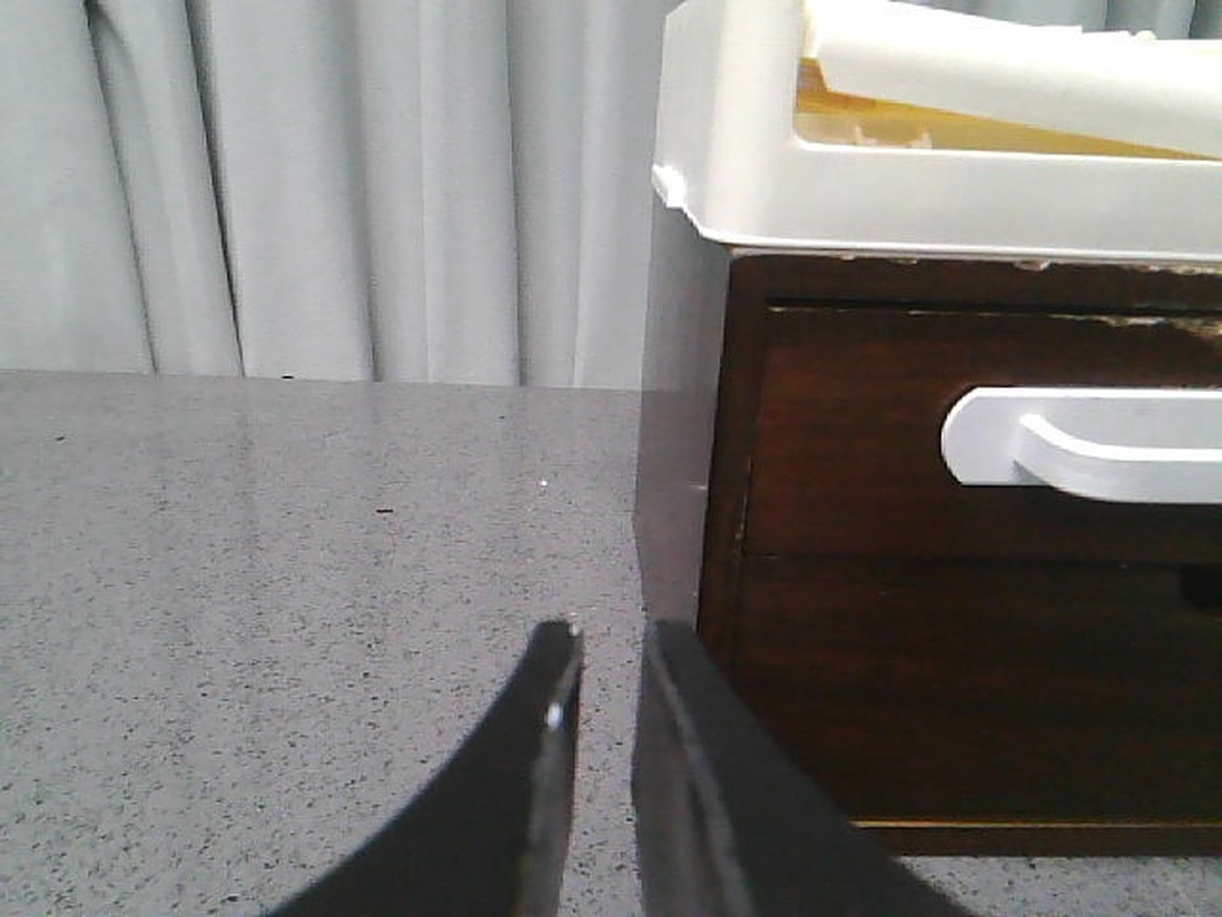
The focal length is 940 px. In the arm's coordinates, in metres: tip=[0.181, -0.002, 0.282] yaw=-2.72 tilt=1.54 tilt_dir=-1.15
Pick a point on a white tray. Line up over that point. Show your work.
White tray: at (764, 180)
Going straight down, the gripper lands: below the image
Error right in the image: about 0.043 m
Error up in the image: about 0.169 m
Image right, in the arm's axes = (cos(yaw), sin(yaw)) = (cos(-2.72), sin(-2.72)) = (-0.912, -0.409)
Image up, in the arm's axes = (-sin(yaw), cos(yaw)) = (0.409, -0.912)
Move = error right * image right + error up * image up = 0.043 * (-0.912, -0.409) + 0.169 * (0.409, -0.912) = (0.030, -0.172) m
Goal = tip + move = (0.181, -0.002) + (0.030, -0.172) = (0.211, -0.174) m
Distance to move = sqrt(0.030^2 + (-0.172)^2) = 0.175 m
Lined up before moving (within 0.02 m)? 0.175 >= 0.02, so no
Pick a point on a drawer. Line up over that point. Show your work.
Drawer: at (976, 421)
Going straight down, the gripper lands: below the image
Error right in the image: about 0.109 m
Error up in the image: about 0.156 m
Image right, in the arm's axes = (cos(yaw), sin(yaw)) = (cos(-2.72), sin(-2.72)) = (-0.912, -0.409)
Image up, in the arm's axes = (-sin(yaw), cos(yaw)) = (0.409, -0.912)
Move = error right * image right + error up * image up = 0.109 * (-0.912, -0.409) + 0.156 * (0.409, -0.912) = (-0.036, -0.187) m
Goal = tip + move = (0.181, -0.002) + (-0.036, -0.187) = (0.145, -0.189) m
Distance to move = sqrt((-0.036)^2 + (-0.187)^2) = 0.190 m
Lined up before moving (within 0.02 m)? 0.190 >= 0.02, so no
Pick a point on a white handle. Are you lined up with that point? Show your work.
White handle: at (1079, 438)
Going straight down, the gripper lands: below the image
Error right in the image: about 0.137 m
Error up in the image: about 0.152 m
Image right, in the arm's axes = (cos(yaw), sin(yaw)) = (cos(-2.72), sin(-2.72)) = (-0.912, -0.409)
Image up, in the arm's axes = (-sin(yaw), cos(yaw)) = (0.409, -0.912)
Move = error right * image right + error up * image up = 0.137 * (-0.912, -0.409) + 0.152 * (0.409, -0.912) = (-0.063, -0.195) m
Goal = tip + move = (0.181, -0.002) + (-0.063, -0.195) = (0.118, -0.197) m
Distance to move = sqrt((-0.063)^2 + (-0.195)^2) = 0.205 m
Lined up (within 0.02 m)? 0.205 >= 0.02, so no
